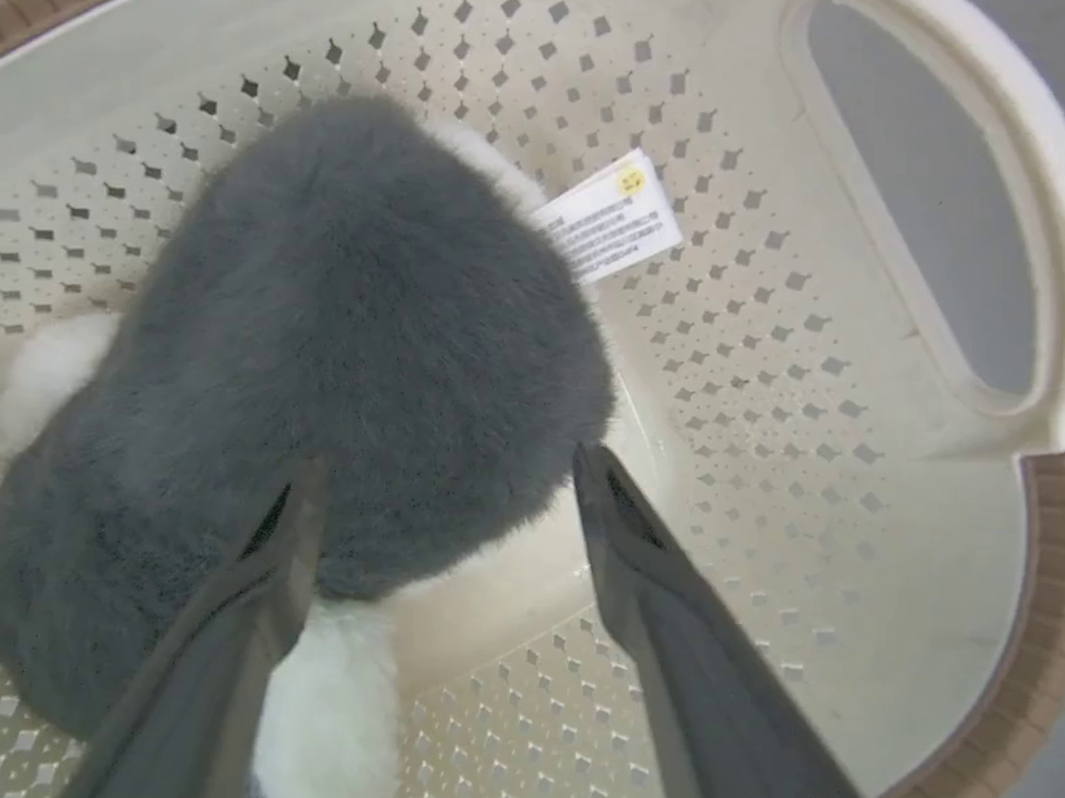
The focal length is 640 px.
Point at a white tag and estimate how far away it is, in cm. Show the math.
Location: (609, 214)
Edges: (587, 179), (638, 262)
Size in pixels = √((638 − 587)² + (262 − 179)²) = 97 px
Real size ≈ 2.9 cm
Distance = focal length × real size ÷ size in pixels = 640 × 2.9 ÷ 97 = 19.1 cm
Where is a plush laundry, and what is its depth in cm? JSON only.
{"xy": [349, 331], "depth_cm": 16.2}
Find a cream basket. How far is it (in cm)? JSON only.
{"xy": [919, 399], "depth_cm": 15.6}
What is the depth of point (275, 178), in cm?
16.7
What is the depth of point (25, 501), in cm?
18.6
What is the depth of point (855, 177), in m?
0.152
